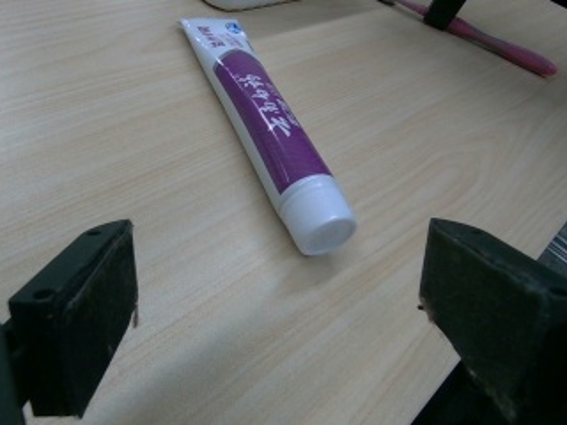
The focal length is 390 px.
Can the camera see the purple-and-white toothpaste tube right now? yes
